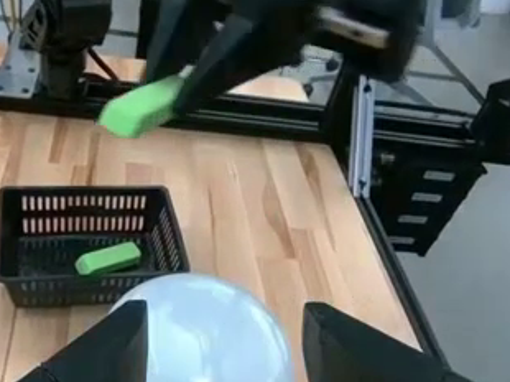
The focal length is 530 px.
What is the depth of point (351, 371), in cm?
8.2
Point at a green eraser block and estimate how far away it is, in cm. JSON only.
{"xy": [115, 257], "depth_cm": 47.4}
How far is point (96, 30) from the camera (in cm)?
60.1
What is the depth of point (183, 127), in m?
0.688
